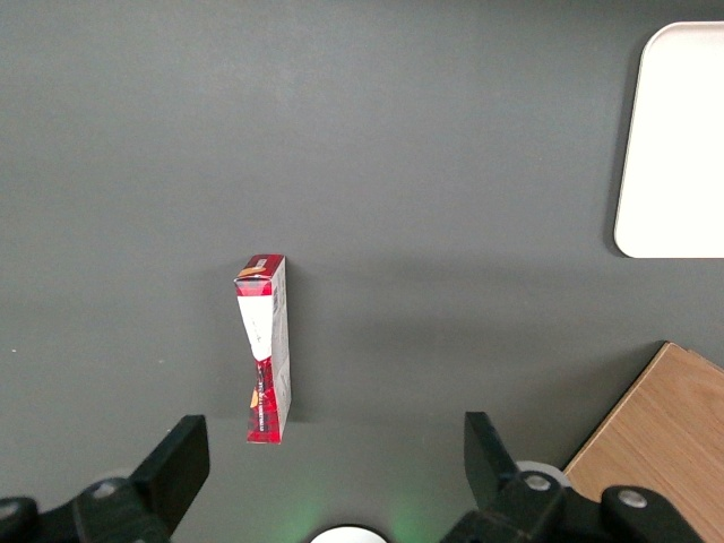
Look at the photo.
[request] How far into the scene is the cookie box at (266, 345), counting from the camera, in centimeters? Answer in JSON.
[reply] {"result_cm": 48.7}
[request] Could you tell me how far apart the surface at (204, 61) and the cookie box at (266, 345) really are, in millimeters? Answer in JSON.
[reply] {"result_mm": 331}
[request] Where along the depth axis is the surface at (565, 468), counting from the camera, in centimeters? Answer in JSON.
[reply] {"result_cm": 65.1}
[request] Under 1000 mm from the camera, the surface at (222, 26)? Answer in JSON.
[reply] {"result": true}
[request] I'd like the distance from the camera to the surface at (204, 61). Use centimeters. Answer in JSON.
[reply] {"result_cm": 49.9}
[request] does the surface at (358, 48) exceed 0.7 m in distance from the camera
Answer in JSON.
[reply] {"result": false}
